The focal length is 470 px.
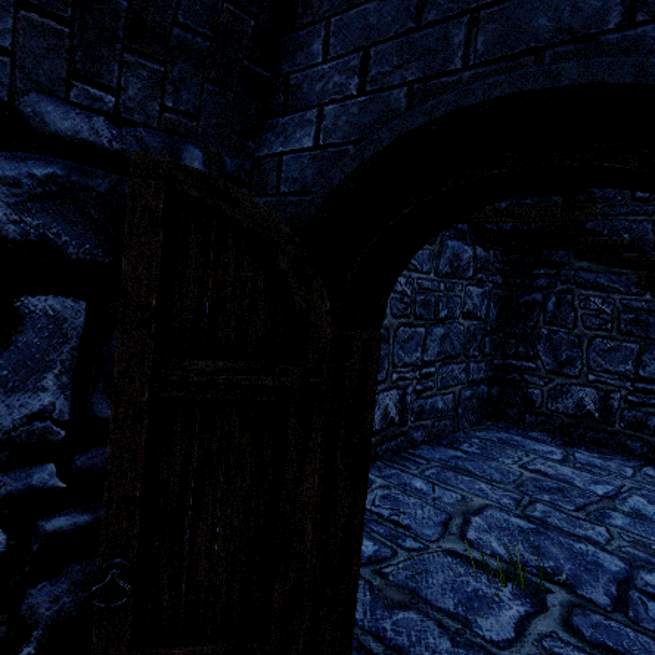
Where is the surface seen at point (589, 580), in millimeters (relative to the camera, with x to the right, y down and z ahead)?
(2195, 2086, 3894)

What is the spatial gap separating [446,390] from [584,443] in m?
2.61

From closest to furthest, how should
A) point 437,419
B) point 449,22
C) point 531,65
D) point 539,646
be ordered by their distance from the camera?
point 531,65 < point 449,22 < point 539,646 < point 437,419

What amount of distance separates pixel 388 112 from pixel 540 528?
4.52m

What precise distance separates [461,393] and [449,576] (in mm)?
4080

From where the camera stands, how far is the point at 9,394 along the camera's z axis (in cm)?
178

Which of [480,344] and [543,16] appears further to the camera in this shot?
[480,344]

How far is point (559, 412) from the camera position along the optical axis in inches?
310

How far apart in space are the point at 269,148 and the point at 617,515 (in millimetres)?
5367

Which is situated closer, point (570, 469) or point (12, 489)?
point (12, 489)

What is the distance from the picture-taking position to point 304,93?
2075 mm

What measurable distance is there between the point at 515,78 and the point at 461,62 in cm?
33

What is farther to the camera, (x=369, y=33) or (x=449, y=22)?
(x=369, y=33)

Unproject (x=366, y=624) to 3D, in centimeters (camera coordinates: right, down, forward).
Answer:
(29, 198, 329)

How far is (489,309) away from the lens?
8018 mm

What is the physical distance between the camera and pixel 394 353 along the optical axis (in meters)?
6.17

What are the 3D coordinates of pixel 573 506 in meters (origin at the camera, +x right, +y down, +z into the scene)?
(2.80, 2.00, 5.25)

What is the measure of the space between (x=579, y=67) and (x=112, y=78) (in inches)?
64.8

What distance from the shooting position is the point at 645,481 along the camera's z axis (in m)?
6.13

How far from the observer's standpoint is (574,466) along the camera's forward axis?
6505 millimetres

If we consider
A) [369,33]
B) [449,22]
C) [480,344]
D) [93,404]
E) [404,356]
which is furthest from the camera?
[480,344]

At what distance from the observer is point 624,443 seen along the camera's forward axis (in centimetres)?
720

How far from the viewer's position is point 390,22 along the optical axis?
68.4 inches
